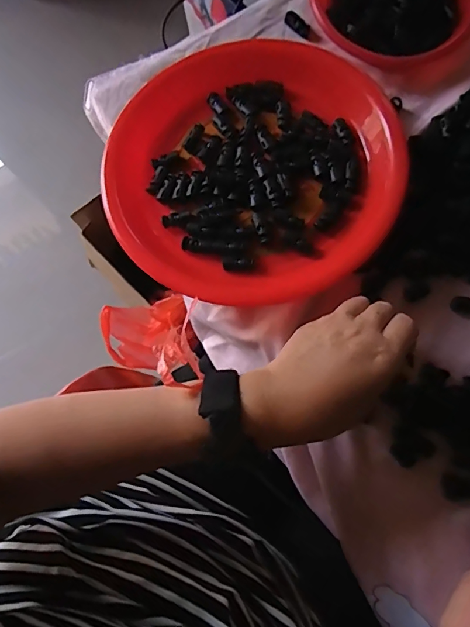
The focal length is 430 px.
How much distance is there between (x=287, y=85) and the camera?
1.378 feet

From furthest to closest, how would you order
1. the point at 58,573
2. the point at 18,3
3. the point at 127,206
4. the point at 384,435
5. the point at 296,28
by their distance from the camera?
1. the point at 18,3
2. the point at 296,28
3. the point at 127,206
4. the point at 384,435
5. the point at 58,573

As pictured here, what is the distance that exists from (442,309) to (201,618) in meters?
0.310

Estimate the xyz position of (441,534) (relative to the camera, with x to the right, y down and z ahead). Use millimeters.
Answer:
(165, 177, 329)

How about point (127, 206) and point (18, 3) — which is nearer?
point (127, 206)

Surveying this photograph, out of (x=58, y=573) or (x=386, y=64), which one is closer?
(x=58, y=573)

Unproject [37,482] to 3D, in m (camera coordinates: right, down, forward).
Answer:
(-0.127, 0.110, 0.284)

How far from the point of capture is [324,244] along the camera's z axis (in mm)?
374

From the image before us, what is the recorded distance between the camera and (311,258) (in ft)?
1.213

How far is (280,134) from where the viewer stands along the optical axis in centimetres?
40.3

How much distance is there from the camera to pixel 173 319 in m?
0.676

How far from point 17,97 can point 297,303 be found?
1.454 metres

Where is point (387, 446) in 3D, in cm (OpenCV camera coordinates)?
(12.7, 11.1, 35.0)

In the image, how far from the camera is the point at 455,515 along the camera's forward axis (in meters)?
0.332

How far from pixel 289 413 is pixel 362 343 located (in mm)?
70

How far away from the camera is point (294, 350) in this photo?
0.312 metres

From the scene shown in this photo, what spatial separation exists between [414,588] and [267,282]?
0.273 meters

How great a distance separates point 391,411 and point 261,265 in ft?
0.545

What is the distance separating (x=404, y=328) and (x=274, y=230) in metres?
0.139

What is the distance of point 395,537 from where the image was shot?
33.9 cm

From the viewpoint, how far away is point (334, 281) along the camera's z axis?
0.348 meters

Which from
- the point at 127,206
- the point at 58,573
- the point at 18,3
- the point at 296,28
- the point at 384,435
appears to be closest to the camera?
the point at 58,573
